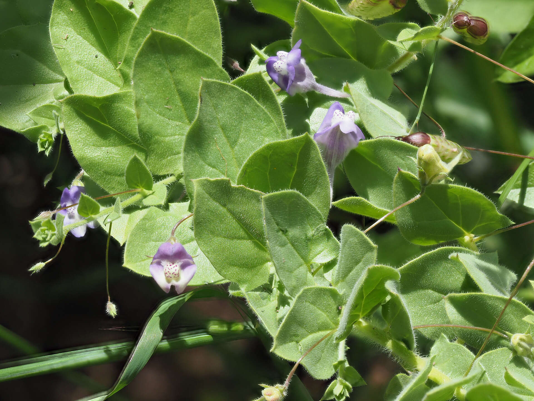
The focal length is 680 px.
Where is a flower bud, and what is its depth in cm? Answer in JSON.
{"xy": [431, 164], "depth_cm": 8.2}
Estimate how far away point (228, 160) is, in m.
0.085
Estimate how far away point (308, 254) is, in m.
0.083
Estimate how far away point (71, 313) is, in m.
0.118
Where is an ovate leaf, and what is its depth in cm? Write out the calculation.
Location: (169, 96)
Endpoints: (160, 173), (175, 36)
Apparent size = sqrt((175 - 160)**2 + (173 - 36)**2) = 138 px
True size ~ 1.7 cm
Distance = focal length * true size / apparent size = 680 * 1.7 / 138 = 8.4 cm
